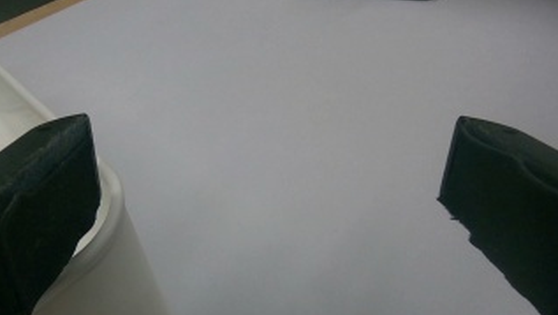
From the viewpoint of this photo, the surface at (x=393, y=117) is 10 in away.
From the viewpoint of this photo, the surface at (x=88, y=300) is 4 in away.
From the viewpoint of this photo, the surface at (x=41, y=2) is 61 in away.
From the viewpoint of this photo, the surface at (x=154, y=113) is 11 in away.
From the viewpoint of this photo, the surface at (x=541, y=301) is 3 in away.
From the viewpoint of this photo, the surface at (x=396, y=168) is 9 in away.
